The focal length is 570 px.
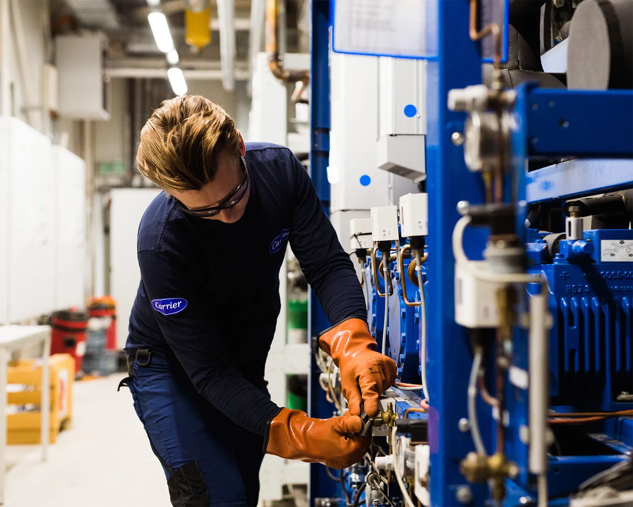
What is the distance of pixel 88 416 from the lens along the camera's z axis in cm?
449

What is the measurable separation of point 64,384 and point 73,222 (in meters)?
2.40

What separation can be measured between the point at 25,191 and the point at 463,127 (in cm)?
436

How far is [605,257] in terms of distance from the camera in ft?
3.48

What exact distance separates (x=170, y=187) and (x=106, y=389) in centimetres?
469

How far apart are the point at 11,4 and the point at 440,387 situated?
18.0 ft

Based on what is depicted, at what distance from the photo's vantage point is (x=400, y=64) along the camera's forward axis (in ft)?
6.75

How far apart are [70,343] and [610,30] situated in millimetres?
5580

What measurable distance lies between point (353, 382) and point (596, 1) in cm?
82

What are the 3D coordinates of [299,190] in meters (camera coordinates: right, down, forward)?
(-0.05, -0.17, 1.55)

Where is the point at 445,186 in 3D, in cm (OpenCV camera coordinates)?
(16, -8, 71)

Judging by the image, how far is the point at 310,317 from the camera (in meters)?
2.16

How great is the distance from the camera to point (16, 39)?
199 inches

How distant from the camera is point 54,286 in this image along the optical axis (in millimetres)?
5207

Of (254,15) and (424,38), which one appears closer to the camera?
(424,38)

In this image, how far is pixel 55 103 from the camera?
580 centimetres

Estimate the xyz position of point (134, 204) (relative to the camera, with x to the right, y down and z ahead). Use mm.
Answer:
(-2136, -577, 6723)

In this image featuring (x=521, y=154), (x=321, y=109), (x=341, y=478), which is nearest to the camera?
(x=521, y=154)

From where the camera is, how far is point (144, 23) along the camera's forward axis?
22.7 feet

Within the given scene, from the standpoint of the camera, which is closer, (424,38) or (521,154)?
(521,154)

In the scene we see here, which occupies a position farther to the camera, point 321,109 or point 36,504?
point 36,504

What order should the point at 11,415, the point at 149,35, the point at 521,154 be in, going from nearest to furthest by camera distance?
the point at 521,154 → the point at 11,415 → the point at 149,35

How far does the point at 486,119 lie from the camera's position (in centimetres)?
64
